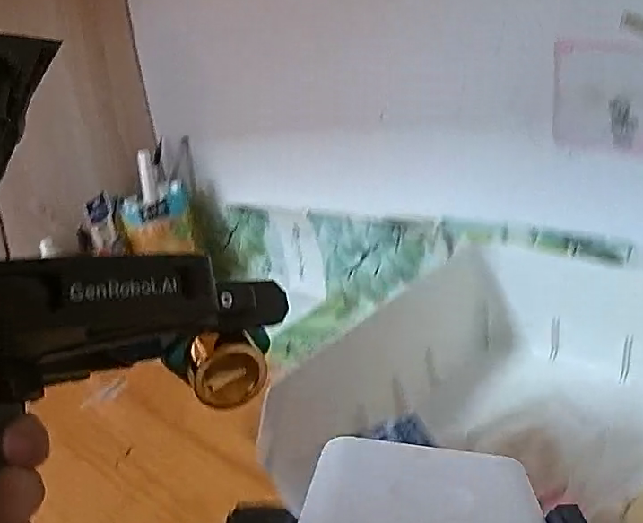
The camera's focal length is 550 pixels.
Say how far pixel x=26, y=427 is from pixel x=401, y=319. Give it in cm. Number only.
25.7
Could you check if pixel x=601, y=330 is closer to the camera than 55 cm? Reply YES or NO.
YES
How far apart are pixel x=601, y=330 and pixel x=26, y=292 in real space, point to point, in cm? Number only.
35.9
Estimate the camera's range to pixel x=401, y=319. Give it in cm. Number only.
35.9
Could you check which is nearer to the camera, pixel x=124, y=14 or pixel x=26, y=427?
pixel x=26, y=427
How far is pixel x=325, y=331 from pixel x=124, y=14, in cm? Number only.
47.9
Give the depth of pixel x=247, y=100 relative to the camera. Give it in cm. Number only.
54.7
